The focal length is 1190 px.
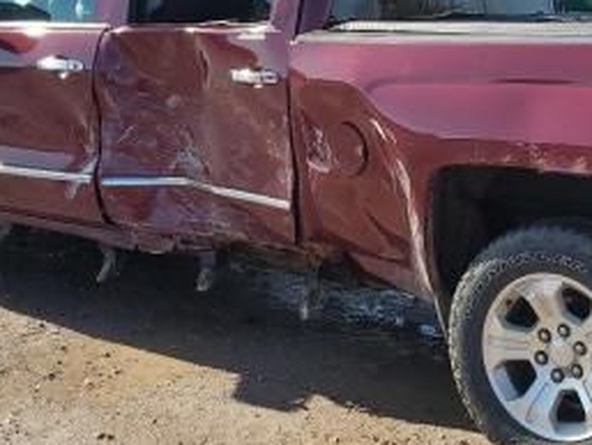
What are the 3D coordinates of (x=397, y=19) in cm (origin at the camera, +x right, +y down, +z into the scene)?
(40, -80, 466)

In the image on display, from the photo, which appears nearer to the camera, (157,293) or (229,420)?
(229,420)

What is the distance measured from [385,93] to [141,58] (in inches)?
53.8

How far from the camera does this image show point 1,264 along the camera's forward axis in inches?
271

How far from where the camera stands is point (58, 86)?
5.39m

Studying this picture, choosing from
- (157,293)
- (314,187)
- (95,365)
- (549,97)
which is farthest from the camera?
(157,293)

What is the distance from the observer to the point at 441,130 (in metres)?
3.92

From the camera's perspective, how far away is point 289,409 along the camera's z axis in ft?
15.4

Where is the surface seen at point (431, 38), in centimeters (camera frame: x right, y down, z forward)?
(46, -63, 399)

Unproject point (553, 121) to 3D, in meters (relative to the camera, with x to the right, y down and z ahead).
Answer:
(0.80, -0.31, 3.62)

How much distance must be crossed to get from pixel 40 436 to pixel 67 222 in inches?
52.7

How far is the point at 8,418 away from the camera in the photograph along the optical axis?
185 inches

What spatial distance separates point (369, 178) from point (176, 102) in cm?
107

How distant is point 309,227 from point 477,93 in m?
1.00

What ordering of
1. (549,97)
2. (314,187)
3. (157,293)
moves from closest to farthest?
1. (549,97)
2. (314,187)
3. (157,293)

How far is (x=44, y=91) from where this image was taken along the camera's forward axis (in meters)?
5.47

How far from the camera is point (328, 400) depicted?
4789mm

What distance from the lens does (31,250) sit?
7187 mm

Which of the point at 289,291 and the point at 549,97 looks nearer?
the point at 549,97

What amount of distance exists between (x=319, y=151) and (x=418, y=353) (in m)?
1.34

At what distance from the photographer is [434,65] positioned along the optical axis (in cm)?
393

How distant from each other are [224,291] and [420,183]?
2.50 metres
